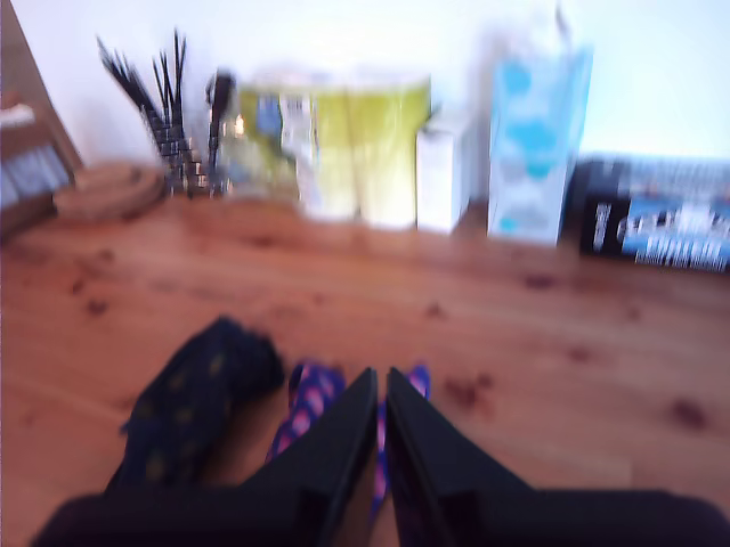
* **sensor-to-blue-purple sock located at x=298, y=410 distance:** 418 millimetres
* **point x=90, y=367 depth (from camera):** 578 millimetres
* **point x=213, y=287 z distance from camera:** 696 millimetres
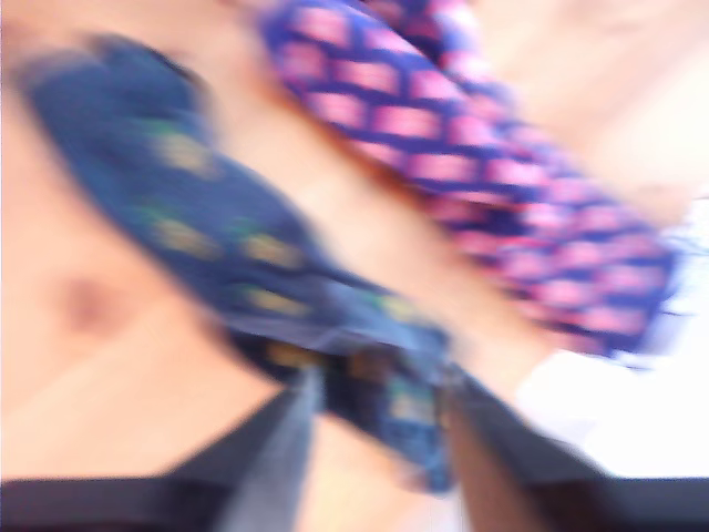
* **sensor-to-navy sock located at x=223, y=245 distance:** 252 millimetres
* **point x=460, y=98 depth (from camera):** 249 millimetres
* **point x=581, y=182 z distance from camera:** 297 millimetres
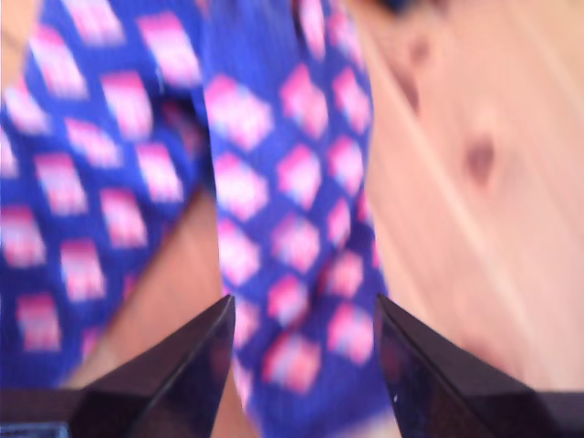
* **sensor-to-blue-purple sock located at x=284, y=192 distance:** 164 millimetres
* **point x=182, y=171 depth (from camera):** 186 millimetres
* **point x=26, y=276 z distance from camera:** 175 millimetres
